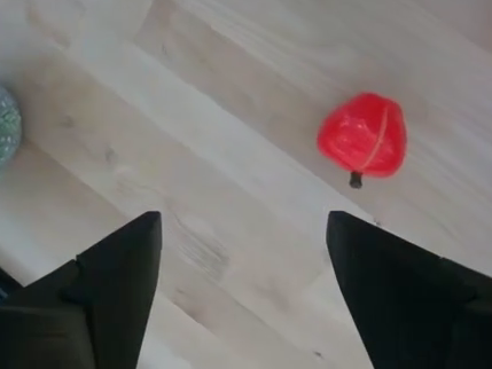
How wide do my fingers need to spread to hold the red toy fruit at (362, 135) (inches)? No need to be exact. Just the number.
2
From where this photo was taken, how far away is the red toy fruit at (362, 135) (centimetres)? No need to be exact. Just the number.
24
